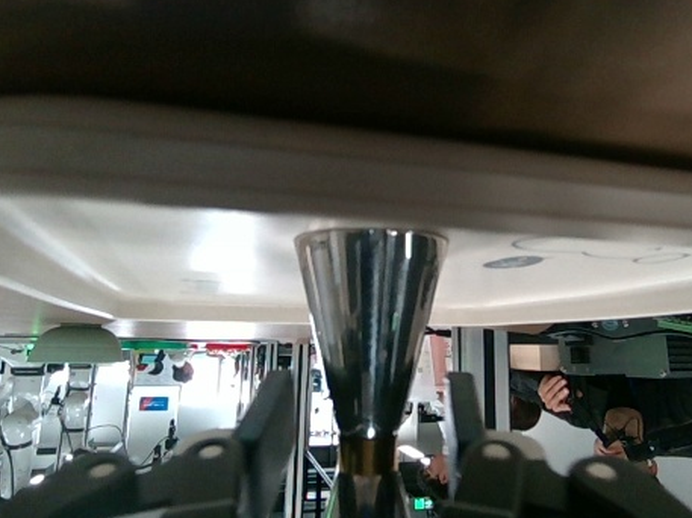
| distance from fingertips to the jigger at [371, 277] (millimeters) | 59 |
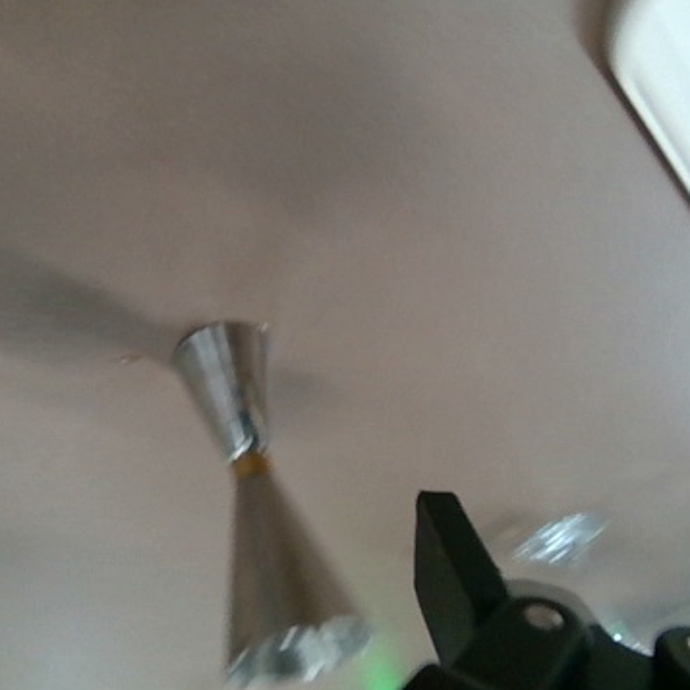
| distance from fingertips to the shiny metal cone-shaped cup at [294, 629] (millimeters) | 73 |
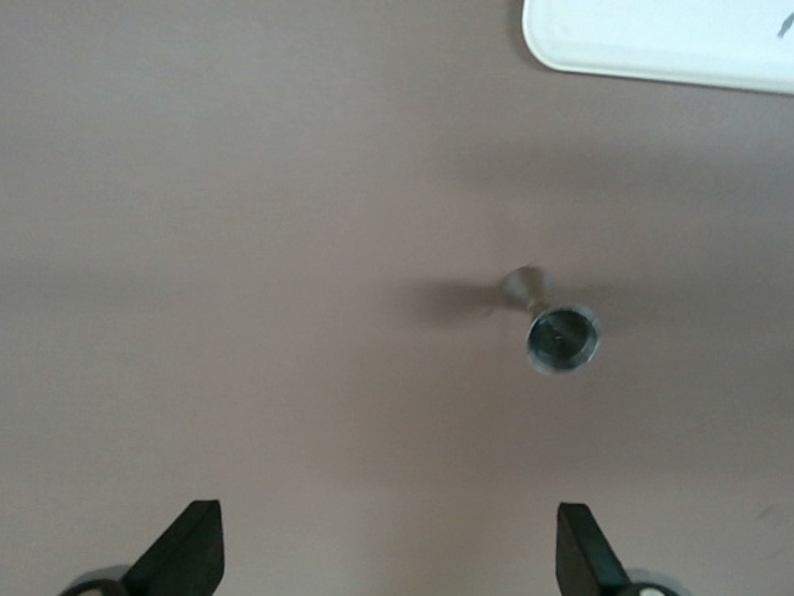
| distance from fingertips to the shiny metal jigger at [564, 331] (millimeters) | 243 |
